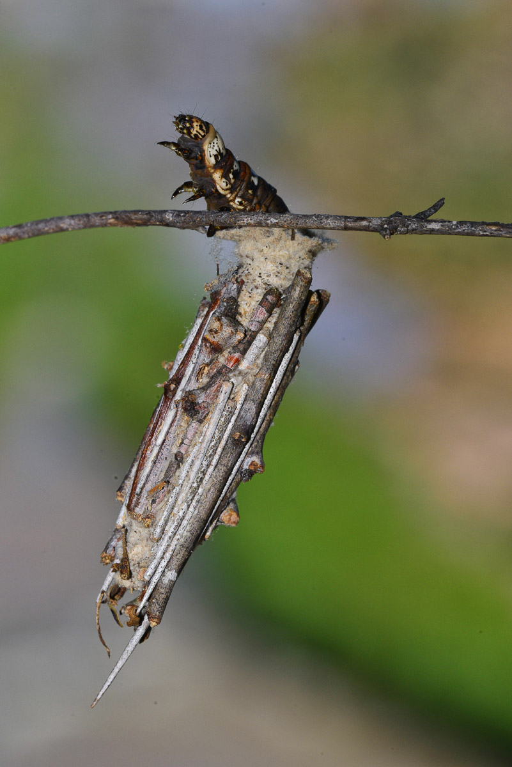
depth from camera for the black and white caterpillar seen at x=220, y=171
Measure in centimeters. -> 7.4 centimeters
